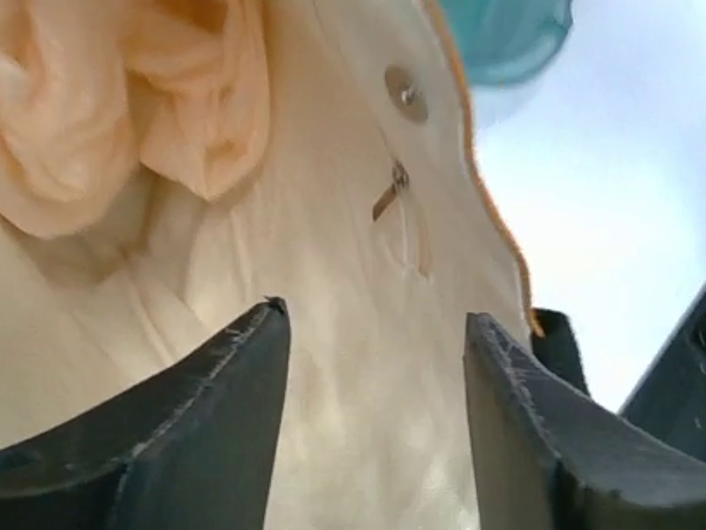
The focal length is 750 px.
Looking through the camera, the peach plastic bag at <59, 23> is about 25 centimetres away.
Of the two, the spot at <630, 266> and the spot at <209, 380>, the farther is the spot at <630, 266>.
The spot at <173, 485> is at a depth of 8 centimetres.
